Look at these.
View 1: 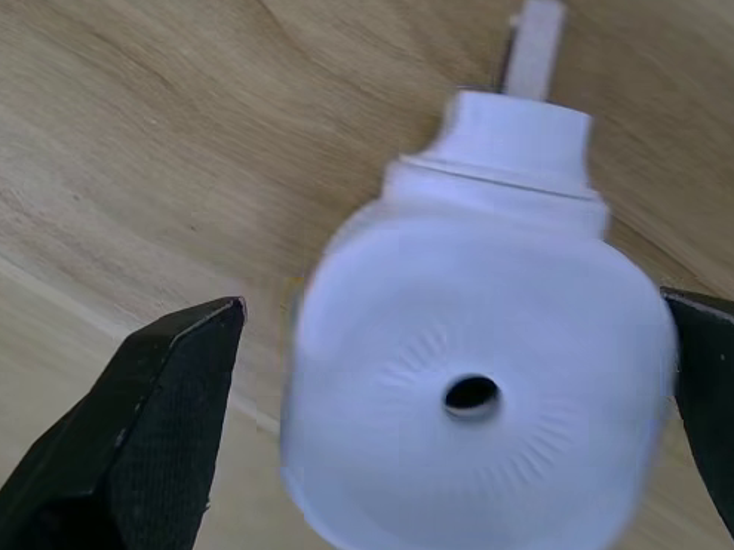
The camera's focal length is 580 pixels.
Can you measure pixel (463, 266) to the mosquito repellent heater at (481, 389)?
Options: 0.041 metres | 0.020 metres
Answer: 0.020 metres
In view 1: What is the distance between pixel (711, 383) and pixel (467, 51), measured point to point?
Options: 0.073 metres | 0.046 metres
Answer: 0.073 metres
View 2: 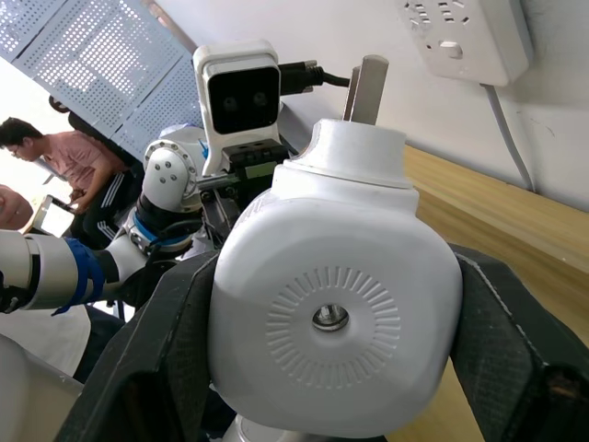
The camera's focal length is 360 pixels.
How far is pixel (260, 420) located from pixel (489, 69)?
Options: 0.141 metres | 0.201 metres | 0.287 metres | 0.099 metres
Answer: 0.287 metres
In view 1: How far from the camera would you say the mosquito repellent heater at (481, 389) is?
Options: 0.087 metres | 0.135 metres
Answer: 0.087 metres
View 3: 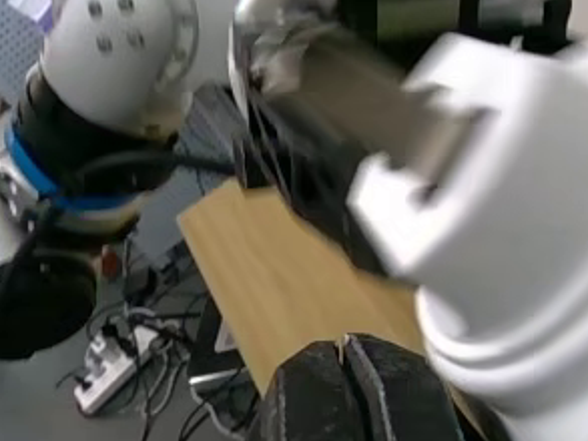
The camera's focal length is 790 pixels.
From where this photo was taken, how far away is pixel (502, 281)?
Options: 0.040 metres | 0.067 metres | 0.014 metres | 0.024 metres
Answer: 0.067 metres
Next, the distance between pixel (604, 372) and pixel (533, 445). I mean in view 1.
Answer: 0.015 metres
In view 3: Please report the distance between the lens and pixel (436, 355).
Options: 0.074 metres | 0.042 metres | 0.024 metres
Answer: 0.074 metres
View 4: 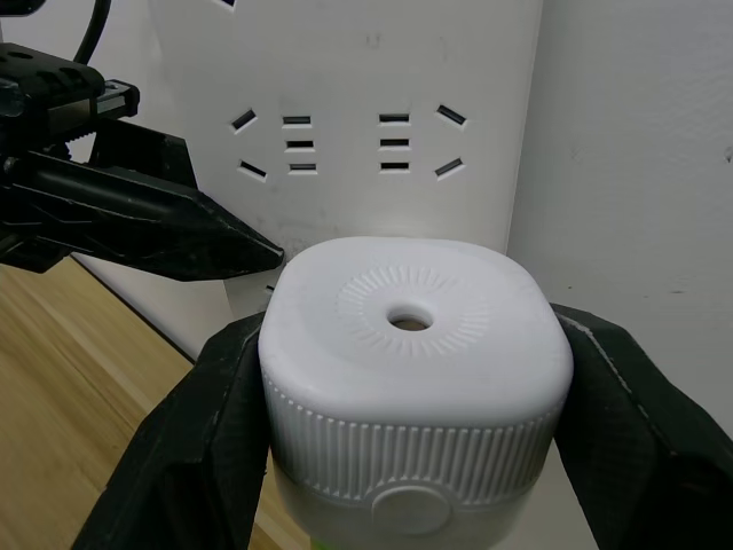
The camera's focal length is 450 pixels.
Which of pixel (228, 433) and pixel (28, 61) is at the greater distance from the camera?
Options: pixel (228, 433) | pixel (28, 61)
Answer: pixel (28, 61)
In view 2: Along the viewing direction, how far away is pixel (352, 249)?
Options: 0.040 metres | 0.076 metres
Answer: 0.076 metres
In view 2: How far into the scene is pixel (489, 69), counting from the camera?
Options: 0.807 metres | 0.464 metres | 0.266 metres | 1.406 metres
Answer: 0.266 metres
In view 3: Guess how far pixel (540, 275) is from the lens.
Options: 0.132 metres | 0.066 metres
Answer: 0.066 metres
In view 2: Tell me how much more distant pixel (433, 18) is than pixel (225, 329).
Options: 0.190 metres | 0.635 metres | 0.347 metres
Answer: 0.190 metres
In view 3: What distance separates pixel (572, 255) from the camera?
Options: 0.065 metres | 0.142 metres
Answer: 0.065 metres
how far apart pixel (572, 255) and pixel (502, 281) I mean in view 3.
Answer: 0.006 metres
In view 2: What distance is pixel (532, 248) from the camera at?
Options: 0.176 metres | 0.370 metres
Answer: 0.370 metres
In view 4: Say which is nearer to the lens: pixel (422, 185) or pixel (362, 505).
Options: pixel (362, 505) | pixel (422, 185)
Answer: pixel (362, 505)
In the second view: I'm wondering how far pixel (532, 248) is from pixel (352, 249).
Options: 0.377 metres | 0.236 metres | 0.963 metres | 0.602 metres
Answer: 0.377 metres
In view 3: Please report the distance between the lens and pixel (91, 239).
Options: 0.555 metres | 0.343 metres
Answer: 0.343 metres
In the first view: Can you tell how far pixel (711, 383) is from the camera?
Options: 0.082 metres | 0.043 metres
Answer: 0.082 metres
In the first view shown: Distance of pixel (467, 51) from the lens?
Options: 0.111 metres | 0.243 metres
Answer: 0.111 metres
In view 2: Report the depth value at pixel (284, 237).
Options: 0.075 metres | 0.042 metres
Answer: 0.075 metres
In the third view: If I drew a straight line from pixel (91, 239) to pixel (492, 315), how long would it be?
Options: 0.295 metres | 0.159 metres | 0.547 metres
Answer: 0.295 metres
